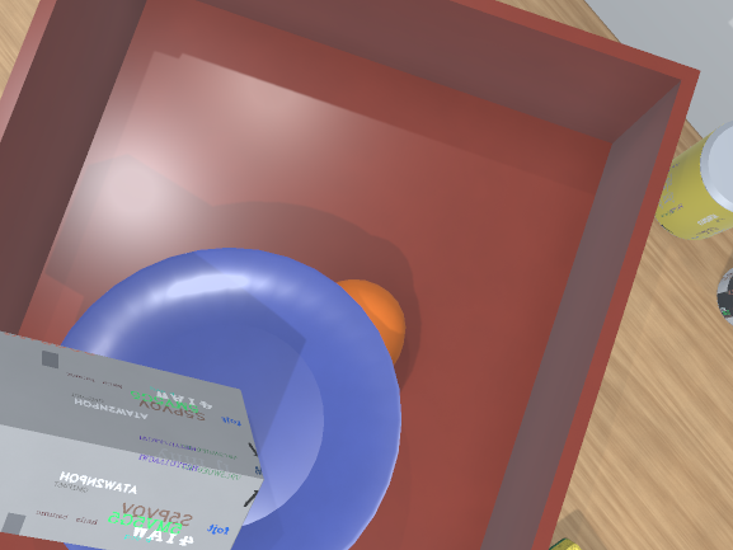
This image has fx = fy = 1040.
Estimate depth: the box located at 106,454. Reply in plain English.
The photo places the box located at 106,454 at a depth of 55.3 cm.

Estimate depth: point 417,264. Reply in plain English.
The photo places point 417,264 at a depth of 79.5 cm.

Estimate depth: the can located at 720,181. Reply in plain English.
The photo places the can located at 720,181 at a depth of 68.5 cm.

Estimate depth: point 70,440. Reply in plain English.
The photo places point 70,440 at a depth of 54.3 cm.

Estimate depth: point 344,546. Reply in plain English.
The photo places point 344,546 at a depth of 65.3 cm.

